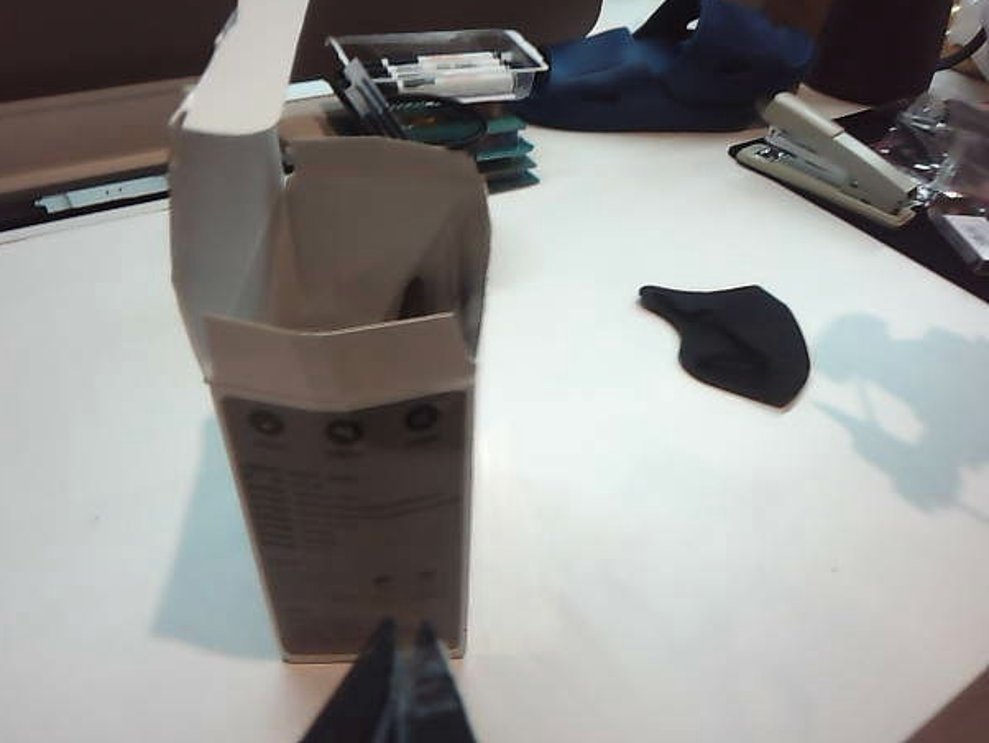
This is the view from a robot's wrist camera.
lateral correction for the open white-and-grey carton @ x=339, y=431 = left: 0.033 metres
the open white-and-grey carton @ x=339, y=431 z-depth = 0.220 metres
